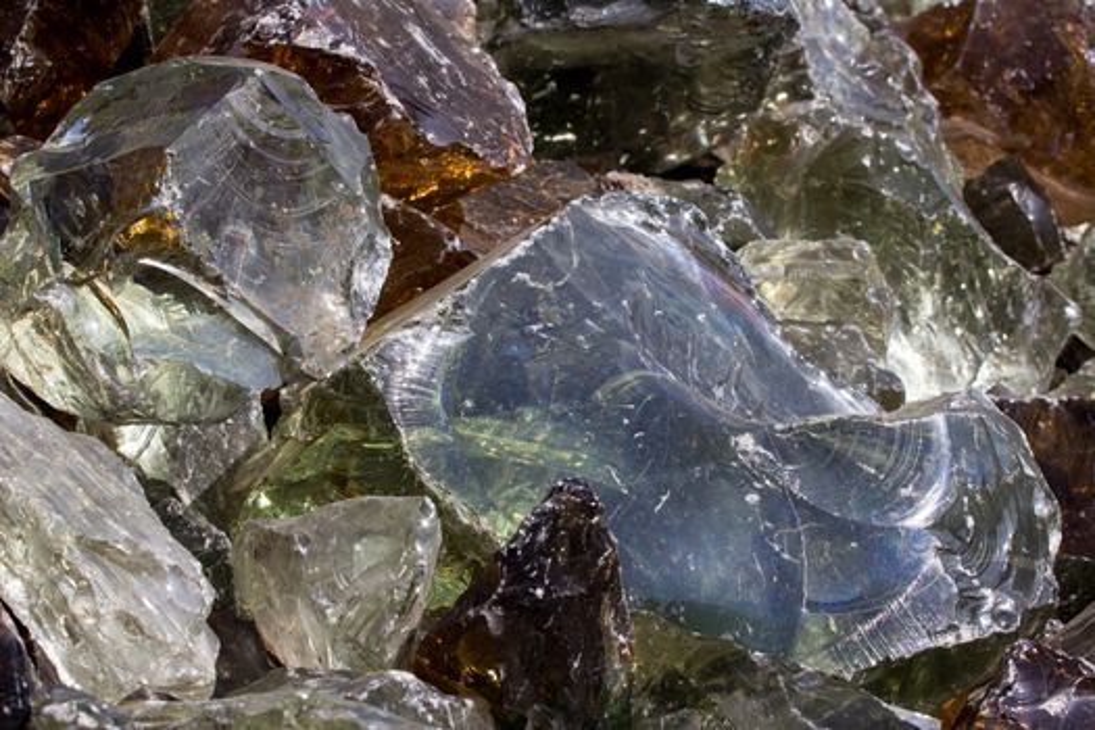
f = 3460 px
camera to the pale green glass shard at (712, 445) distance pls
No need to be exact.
92 centimetres.
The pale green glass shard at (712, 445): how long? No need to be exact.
19 centimetres.
